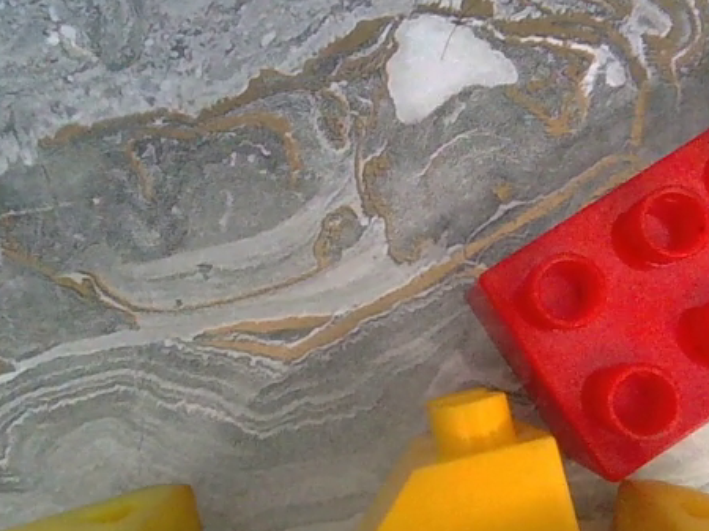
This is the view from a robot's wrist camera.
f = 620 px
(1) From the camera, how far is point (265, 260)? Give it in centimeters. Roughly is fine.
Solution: It's roughly 10 cm from the lens.
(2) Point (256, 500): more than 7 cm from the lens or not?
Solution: Yes.
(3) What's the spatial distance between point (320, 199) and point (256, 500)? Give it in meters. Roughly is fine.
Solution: 0.05 m or so.
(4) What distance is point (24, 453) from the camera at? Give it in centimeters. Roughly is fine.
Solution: Around 10 cm.
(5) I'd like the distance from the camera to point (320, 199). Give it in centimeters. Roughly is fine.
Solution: Approximately 10 cm.
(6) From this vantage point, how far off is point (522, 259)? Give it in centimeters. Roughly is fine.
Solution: 8 cm.
